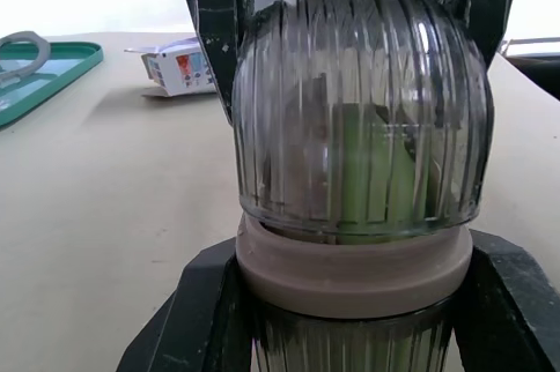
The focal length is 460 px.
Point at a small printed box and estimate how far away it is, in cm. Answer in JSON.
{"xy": [177, 66], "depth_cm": 33.7}
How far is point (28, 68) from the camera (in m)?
0.411
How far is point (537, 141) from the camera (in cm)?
26.5
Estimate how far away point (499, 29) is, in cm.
7.5
